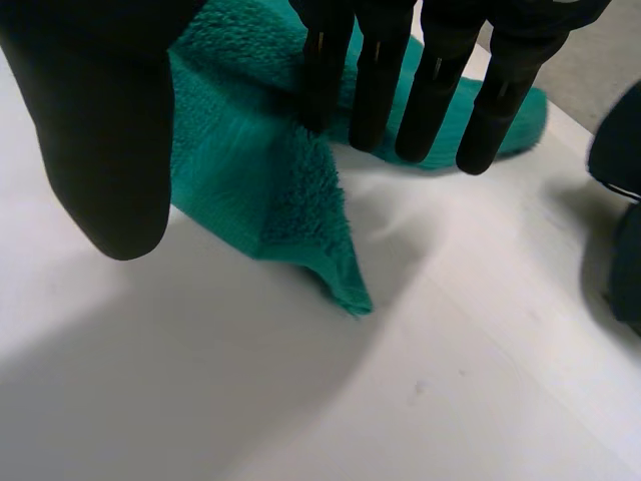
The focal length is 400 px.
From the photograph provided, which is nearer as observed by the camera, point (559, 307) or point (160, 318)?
point (160, 318)

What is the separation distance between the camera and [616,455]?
169mm

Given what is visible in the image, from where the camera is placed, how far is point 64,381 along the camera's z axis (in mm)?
98

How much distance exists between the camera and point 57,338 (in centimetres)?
10.5

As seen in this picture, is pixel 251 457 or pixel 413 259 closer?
pixel 251 457

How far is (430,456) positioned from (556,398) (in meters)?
0.083

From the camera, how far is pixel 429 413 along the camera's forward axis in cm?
14.0

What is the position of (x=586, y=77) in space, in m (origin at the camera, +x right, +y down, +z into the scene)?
(0.381, -0.226, 0.552)

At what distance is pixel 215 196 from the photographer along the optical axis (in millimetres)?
147

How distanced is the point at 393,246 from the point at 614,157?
16.7cm

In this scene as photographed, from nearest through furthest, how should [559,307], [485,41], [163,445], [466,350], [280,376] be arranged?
[163,445] < [280,376] < [466,350] < [559,307] < [485,41]

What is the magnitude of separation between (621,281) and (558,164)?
0.214 metres

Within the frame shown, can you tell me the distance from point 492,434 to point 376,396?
5.1cm

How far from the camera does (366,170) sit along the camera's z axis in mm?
220

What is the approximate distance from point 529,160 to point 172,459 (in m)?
0.359

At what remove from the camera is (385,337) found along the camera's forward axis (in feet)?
0.500

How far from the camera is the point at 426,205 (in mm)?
225

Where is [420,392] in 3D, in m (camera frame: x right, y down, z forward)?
(0.038, 0.057, 0.143)

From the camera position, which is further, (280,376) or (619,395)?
(619,395)

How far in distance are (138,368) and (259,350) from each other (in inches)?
1.42

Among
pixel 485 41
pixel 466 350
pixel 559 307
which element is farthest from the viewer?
pixel 485 41

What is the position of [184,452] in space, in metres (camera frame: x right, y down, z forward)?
(-0.034, 0.056, 0.102)

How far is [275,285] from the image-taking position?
145mm
